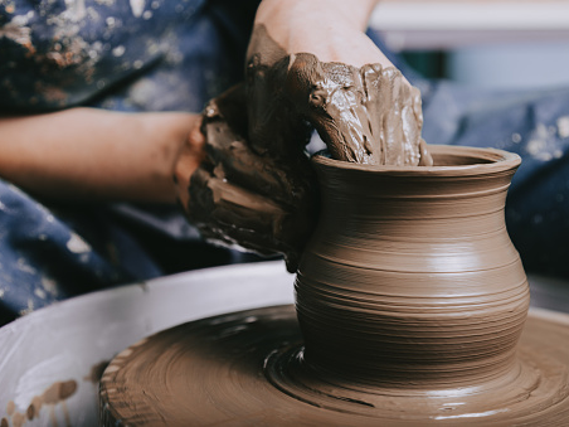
<question>Of the surface at (59, 320) and the clay pot, which one is farther from the camera?</question>
<answer>surface at (59, 320)</answer>
<question>Say the depth of the pot rim. Report lengths in mm.</question>
<answer>854</answer>
<question>For this image, is the camera closer to the surface at (84, 207) or not, when compared with the surface at (311, 207)? Answer yes or no.</question>
<answer>no</answer>
<question>Any idea how far the pot rim at (451, 150) is from the clay pot at (413, 272)? Report lengths in mm.</question>
<answer>140</answer>
<question>Can you measure the surface at (311, 207) to the surface at (59, 320)? Report lengths in mm.</question>
<answer>236</answer>
